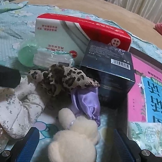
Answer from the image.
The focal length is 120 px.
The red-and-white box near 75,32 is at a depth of 194 mm.
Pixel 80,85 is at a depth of 125 mm.
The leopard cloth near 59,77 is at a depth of 130 mm.
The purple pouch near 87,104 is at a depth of 125 mm.
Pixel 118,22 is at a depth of 597 mm.
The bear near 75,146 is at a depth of 92 mm.
